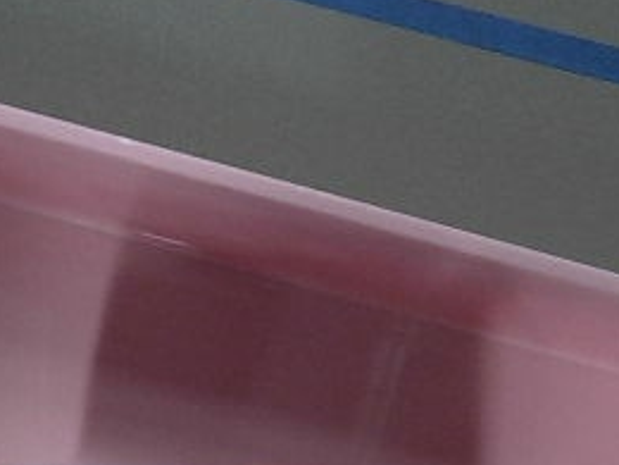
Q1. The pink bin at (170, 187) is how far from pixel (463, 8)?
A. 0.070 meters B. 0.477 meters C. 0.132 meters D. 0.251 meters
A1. C. 0.132 meters

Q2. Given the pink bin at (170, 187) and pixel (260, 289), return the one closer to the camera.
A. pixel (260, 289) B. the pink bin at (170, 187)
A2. B. the pink bin at (170, 187)

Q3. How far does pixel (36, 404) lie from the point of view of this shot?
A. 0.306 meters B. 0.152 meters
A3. A. 0.306 meters

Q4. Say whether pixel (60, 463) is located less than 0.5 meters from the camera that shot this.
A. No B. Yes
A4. B. Yes

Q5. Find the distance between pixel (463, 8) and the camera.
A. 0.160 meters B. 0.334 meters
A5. B. 0.334 meters

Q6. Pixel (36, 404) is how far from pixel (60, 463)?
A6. 0.018 meters

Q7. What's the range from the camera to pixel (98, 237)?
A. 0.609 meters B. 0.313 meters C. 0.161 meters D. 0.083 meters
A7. B. 0.313 meters

